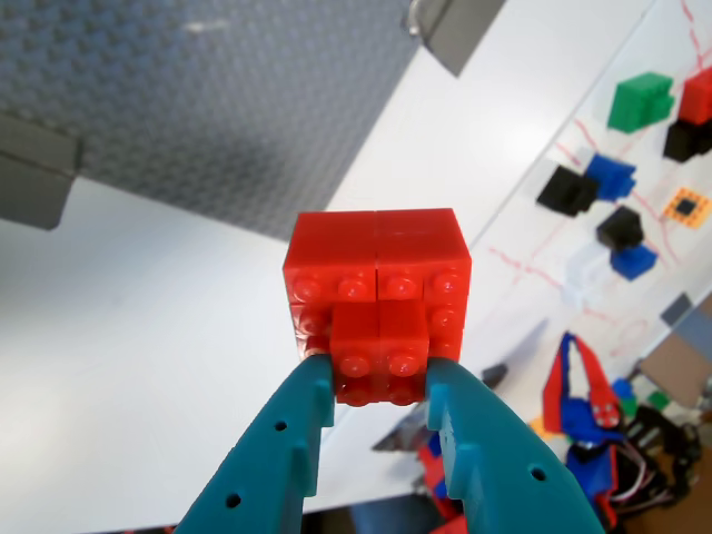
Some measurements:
Straight-line distance, the point at x=132, y=146 to the grey baseplate located at x=224, y=90?
4.5 cm
How far is the grey baseplate located at x=224, y=90 from me, looking through this camera?
16.7 cm
Is the distance from the camera to the point at x=223, y=68 smaller than the distance from the camera to the point at x=289, y=219? (yes/no)
yes
Camera-to-point at x=450, y=32 range?
19.0 cm
Tell me the distance between the point at x=156, y=176 and the point at x=340, y=30.
10.4 cm
